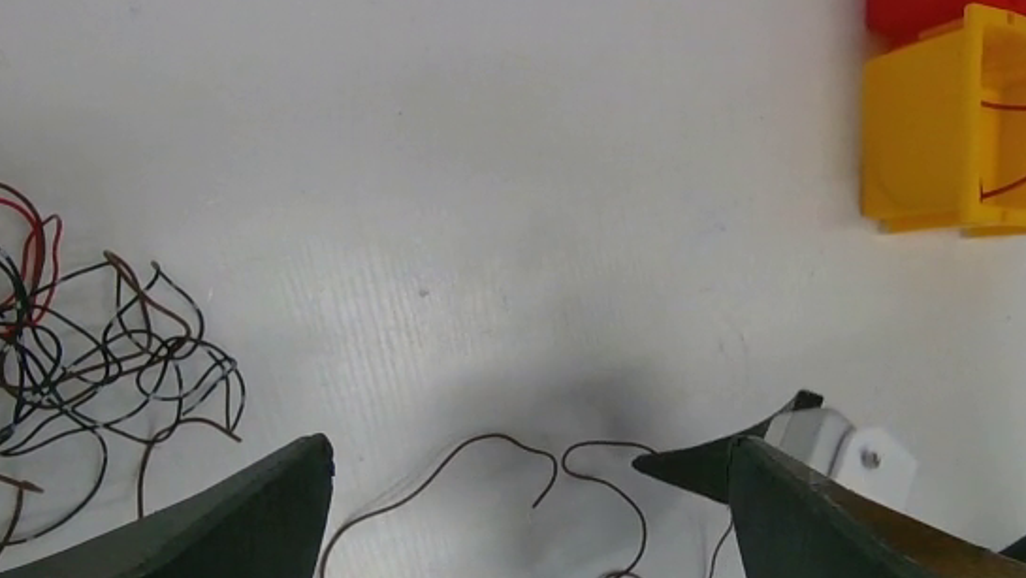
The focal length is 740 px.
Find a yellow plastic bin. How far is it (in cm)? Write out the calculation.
Pixel: (934, 147)
Opposite edges: (979, 234), (989, 9)
Span in pixels = √((989 − 979)² + (234 − 9)²) = 225 px
Real span ≈ 12.4 cm
Distance = focal length × real span ÷ span in pixels = 740 × 12.4 ÷ 225 = 40.8 cm
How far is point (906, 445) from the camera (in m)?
0.517
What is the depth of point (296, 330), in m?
0.323
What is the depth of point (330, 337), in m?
0.330
